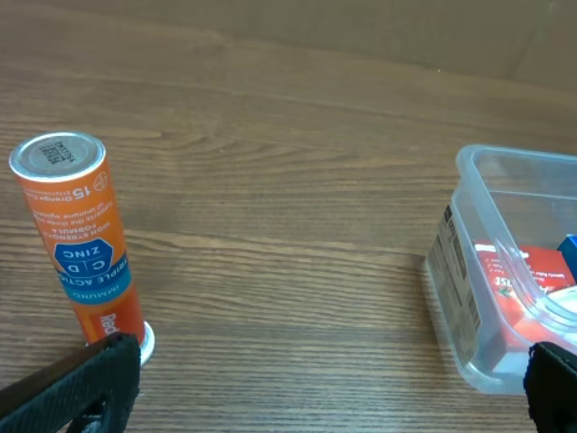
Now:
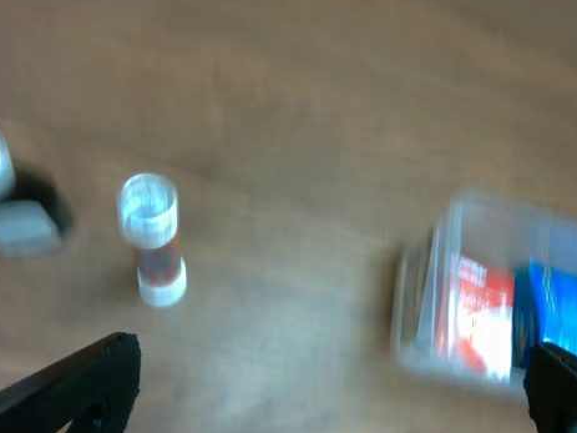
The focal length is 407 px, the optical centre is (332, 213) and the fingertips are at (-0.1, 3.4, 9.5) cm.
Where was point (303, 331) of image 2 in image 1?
[327, 375]
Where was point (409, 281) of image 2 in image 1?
[442, 285]
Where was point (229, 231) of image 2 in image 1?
[204, 278]
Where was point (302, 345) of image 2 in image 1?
[331, 394]
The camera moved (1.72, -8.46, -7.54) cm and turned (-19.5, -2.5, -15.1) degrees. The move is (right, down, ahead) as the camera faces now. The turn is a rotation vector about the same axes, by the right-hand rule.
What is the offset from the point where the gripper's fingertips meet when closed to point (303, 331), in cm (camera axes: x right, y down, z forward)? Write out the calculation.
Match in image 1: (327, 375)
Lens distortion: small
Without the rotation = (327, 375) rotated by (19.5, 2.5, 15.1) degrees = (323, 226)
Parallax in y = 226 - 331 = -105 px
Pixels from centre = 226 - 213 = 13 px
Depth = (focal length · move down - pixels from centre · move ahead) / parallax = (407 · (-8.46) - 13 · (-7.54)) / (-105) = (-3443.22 - (-98.02)) / (-105) = -3345.2 / (-105) = 31.9 cm
Right of the camera = (x - centre x) · depth / focal length = (303 - 332) · 31.9 / 407 = -2.3 cm
Down from the camera = (y - centre y) · depth / focal length = (331 - 213) · 31.9 / 407 = 9.2 cm
Offset = (right, down, depth) - fingertips = (-2.3, 9.2, 31.9) - (-0.1, 3.4, 9.5) = (-2.2, 5.8, 22.4) cm
Would the fingertips close on that exact spot? no
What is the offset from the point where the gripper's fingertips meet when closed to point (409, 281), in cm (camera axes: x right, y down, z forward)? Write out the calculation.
Match in image 1: (442, 285)
Lens distortion: small
Without the rotation = (442, 285) rotated by (19.5, 2.5, 15.1) degrees = (455, 175)
Parallax in y = 175 - 281 = -106 px
Pixels from centre = 175 - 213 = -38 px
Depth = (focal length · move down - pixels from centre · move ahead) / parallax = (407 · (-8.46) - (-38) · (-7.54)) / (-106) = (-3443.22 - 286.52) / (-106) = -3729.74 / (-106) = 35.2 cm
Right of the camera = (x - centre x) · depth / focal length = (409 - 332) · 35.2 / 407 = 6.7 cm
Down from the camera = (y - centre y) · depth / focal length = (281 - 213) · 35.2 / 407 = 5.9 cm
Offset = (right, down, depth) - fingertips = (6.7, 5.9, 35.2) - (-0.1, 3.4, 9.5) = (6.8, 2.5, 25.7) cm
Would the fingertips close on that exact spot? no
